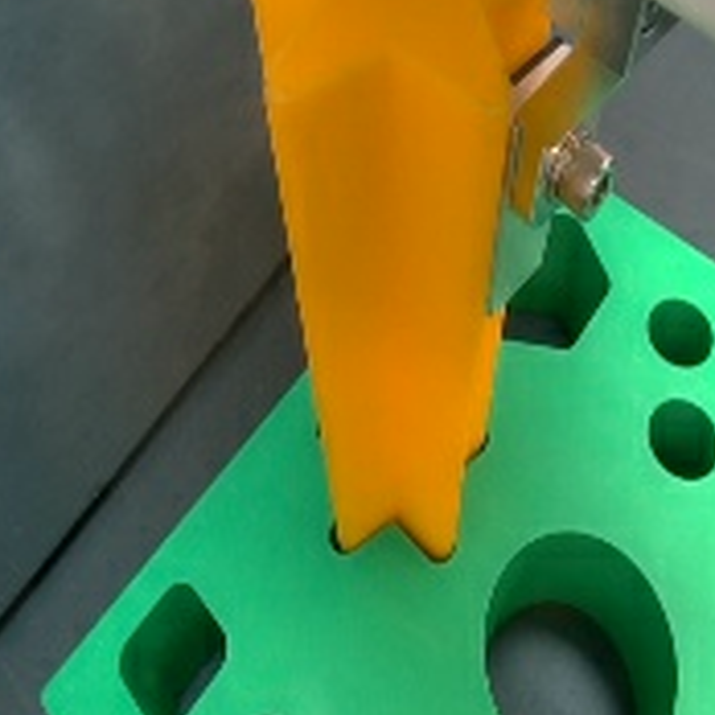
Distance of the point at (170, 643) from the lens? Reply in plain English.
Somewhere near 213 millimetres.

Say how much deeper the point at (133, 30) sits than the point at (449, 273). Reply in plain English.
Close to 149 millimetres.

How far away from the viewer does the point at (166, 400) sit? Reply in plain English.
The point at (166, 400) sits about 276 millimetres away.

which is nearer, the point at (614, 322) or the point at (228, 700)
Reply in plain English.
Looks like the point at (228, 700).

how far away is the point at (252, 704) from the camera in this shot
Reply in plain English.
Roughly 182 millimetres from the viewpoint.

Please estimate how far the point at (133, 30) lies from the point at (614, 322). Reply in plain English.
Roughly 211 millimetres in a straight line.

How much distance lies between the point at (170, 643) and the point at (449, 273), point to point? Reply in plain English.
They're about 146 millimetres apart.

